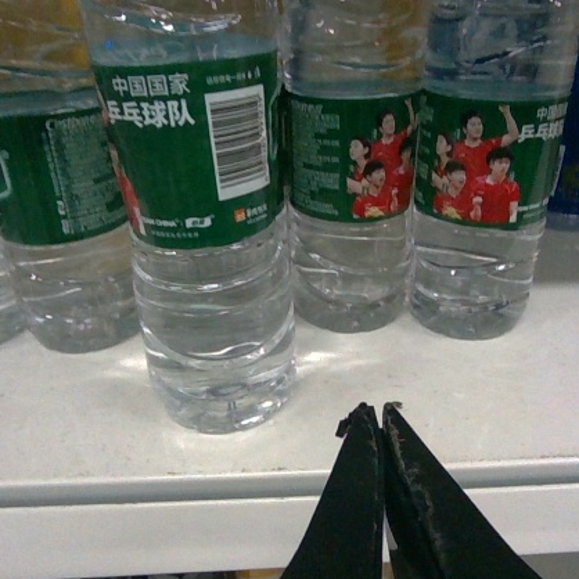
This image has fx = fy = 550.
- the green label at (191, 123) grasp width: 5.0 cm.
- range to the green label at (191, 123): 15.6 cm.
